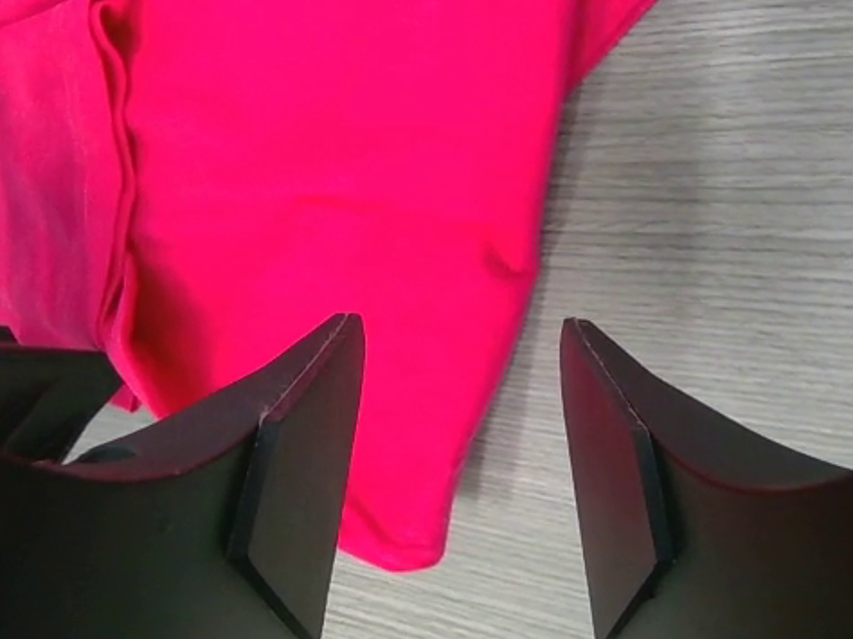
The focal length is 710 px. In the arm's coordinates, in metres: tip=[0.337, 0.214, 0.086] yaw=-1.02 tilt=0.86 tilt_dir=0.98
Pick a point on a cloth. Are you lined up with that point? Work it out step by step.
Cloth: pixel (234, 76)
Where the gripper would land if it went straight down: (563, 288)
Gap right in the picture ≈ -0.119 m
Gap up in the picture ≈ 0.067 m
Picture right, in the arm's axes = (cos(yaw), sin(yaw)) = (cos(-1.02), sin(-1.02)) = (0.523, -0.852)
Picture up, in the arm's axes = (-sin(yaw), cos(yaw)) = (0.852, 0.523)
Move = gap right × picture right + gap up × picture up = -0.119 × (0.523, -0.852) + 0.067 × (0.852, 0.523) = (-0.005, 0.136) m
Target = tip + move = (0.337, 0.214) + (-0.005, 0.136) = (0.332, 0.350) m
Distance to move = √((-0.005)² + 0.136²) = 0.136 m
Lined up (within 0.02 m)? 0.136 ≥ 0.02, so no
